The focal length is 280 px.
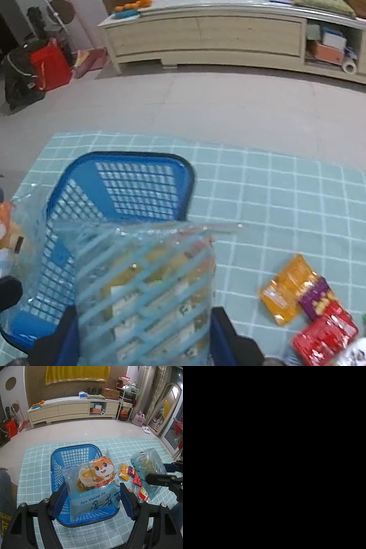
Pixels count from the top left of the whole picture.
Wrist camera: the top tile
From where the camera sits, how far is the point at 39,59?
155.1 cm

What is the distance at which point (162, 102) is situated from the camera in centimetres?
137.5

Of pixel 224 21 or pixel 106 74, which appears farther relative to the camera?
pixel 106 74

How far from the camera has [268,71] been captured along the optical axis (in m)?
1.429

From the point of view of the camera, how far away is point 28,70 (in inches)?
60.85

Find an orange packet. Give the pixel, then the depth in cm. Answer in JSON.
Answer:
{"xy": [287, 288], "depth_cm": 32.3}

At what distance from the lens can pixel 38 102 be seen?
5.580ft

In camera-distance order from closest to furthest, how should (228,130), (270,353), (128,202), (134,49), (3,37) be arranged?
(270,353) → (128,202) → (228,130) → (134,49) → (3,37)

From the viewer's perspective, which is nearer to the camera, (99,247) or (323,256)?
(99,247)

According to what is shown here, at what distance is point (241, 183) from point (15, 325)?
38.0 cm

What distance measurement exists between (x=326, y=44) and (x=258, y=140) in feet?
2.405

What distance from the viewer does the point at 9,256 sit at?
12.8 cm

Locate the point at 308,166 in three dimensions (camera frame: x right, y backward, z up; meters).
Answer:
(0.217, -0.452, 0.037)

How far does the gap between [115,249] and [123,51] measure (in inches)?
65.89

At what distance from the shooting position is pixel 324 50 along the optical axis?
1.224m

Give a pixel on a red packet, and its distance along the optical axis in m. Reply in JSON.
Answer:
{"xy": [324, 338], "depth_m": 0.268}

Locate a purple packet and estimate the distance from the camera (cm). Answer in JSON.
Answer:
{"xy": [319, 297], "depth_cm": 30.5}

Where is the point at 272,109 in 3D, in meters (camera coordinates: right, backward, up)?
(0.416, -1.225, 0.350)

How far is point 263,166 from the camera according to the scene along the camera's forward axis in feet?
1.522

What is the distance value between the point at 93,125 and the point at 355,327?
1370 mm
